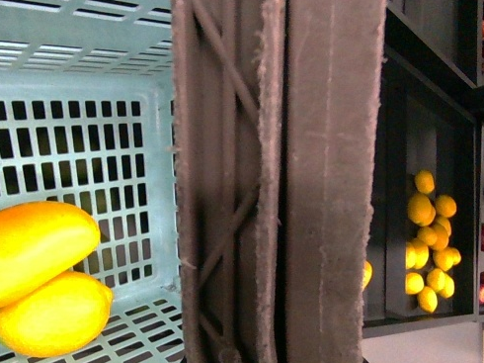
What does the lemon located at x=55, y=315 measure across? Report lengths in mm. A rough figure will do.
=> The lemon located at x=55, y=315: about 52 mm.
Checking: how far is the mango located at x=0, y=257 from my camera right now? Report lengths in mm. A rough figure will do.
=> Roughly 241 mm from the viewpoint.
